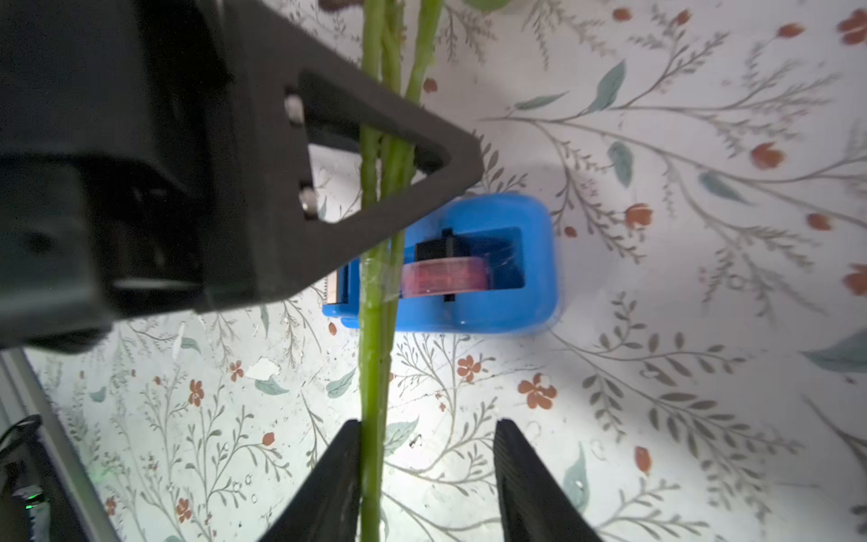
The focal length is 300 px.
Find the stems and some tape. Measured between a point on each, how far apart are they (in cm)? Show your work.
Stems: at (380, 277), depth: about 9.6 cm
Tape: at (443, 277), depth: about 11.8 cm
Gap across the image: about 2.1 cm
Depth gap = 11.8 - 9.6 = 2.2 cm
Distance = sqrt(gap across the image^2 + depth gap^2) = sqrt(2.1^2 + 2.2^2) = 3.0 cm
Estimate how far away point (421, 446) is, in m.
0.169
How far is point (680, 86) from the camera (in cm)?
14.8
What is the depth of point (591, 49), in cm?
16.6
